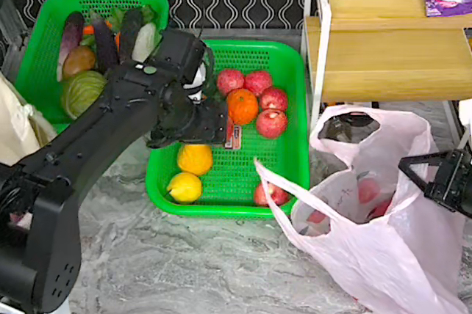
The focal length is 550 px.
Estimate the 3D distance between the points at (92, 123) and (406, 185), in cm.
40.1
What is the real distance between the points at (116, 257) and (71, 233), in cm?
43.7
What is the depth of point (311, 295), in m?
0.87
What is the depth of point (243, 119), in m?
1.03
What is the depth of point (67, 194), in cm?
48.3
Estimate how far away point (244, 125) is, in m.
1.05
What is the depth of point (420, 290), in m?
0.71
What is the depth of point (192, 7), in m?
1.22
